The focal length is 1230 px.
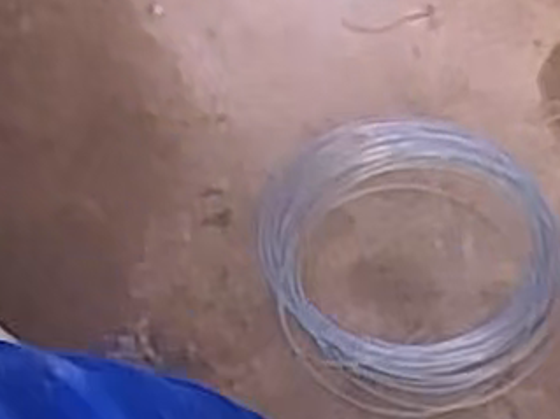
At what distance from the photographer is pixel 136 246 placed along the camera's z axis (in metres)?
1.809

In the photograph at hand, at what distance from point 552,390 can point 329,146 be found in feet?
1.657

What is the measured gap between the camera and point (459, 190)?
174.9 cm

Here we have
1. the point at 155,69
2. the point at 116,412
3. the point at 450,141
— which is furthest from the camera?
the point at 155,69

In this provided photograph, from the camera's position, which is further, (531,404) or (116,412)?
(531,404)

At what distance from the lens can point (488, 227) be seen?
1.709 metres

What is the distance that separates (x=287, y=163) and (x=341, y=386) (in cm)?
38.6

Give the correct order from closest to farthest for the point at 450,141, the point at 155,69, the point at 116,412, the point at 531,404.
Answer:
1. the point at 116,412
2. the point at 531,404
3. the point at 450,141
4. the point at 155,69

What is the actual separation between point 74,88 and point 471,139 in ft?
2.100

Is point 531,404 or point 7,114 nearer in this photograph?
point 531,404

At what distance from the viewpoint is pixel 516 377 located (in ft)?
5.202

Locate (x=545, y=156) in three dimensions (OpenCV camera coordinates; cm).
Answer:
(39.2, -7.9, 179.8)

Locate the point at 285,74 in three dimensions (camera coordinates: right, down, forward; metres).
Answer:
(0.010, -0.215, 1.983)

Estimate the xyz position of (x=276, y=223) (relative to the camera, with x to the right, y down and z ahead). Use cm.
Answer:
(-0.4, 2.1, 177.7)

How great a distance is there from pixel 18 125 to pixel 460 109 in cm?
68.9

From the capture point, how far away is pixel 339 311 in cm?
169.4

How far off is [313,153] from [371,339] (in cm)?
33.2

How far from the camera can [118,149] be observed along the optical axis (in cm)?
193.6

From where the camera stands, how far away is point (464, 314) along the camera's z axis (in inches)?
64.98

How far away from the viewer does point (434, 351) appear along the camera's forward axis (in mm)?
1614

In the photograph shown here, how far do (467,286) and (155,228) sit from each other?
469 millimetres

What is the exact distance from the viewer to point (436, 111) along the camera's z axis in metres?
1.881
